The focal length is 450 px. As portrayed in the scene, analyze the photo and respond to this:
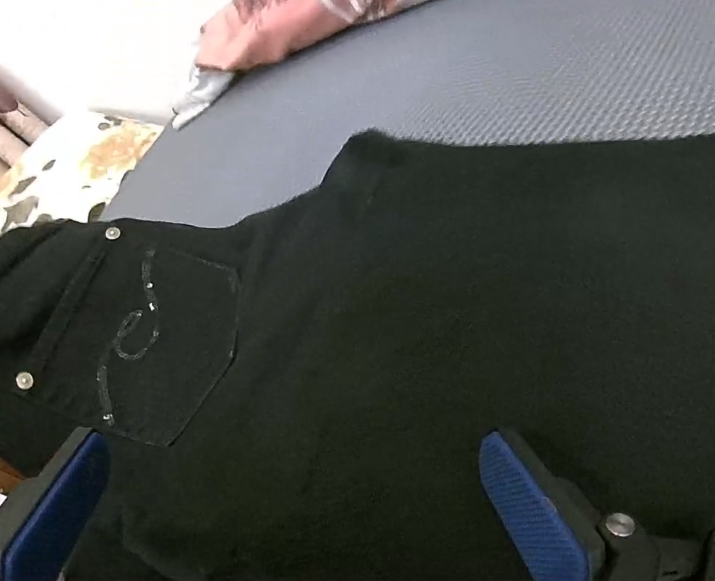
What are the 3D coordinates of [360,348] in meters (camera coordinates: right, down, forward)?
(0.001, 0.021, 0.167)

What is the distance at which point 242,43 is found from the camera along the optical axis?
0.482m

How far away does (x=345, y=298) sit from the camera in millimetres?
182

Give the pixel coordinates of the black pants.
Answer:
[441,316]

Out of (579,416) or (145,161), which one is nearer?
(579,416)

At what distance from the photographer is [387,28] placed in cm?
38.7

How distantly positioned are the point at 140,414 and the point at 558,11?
365 millimetres

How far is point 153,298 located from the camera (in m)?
0.240

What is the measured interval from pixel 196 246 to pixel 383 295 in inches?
5.53

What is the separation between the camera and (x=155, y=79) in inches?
30.57

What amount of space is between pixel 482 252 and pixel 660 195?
68 mm

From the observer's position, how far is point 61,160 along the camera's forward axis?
0.722 m

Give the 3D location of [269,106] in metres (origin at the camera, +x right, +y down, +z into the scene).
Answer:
(-0.090, -0.198, 0.443)

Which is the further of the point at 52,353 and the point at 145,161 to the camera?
the point at 145,161

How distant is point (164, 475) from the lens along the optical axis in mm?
184

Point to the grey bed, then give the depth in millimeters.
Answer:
[623, 47], 189 millimeters

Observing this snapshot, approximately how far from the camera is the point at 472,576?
0.334 ft

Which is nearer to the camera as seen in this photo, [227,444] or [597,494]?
[597,494]

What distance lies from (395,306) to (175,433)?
5.00 inches
